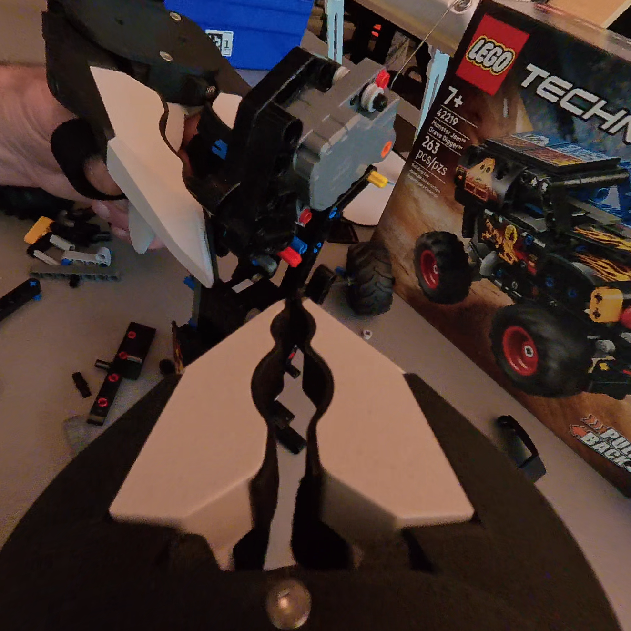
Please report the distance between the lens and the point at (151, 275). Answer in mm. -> about 282 millimeters
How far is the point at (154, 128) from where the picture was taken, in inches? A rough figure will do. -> about 6 inches
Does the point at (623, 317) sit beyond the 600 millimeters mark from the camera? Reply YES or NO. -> NO
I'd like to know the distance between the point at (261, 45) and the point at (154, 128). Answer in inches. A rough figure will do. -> about 21 inches
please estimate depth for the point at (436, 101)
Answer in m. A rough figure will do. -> about 0.26 meters
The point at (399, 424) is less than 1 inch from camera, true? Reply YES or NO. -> NO
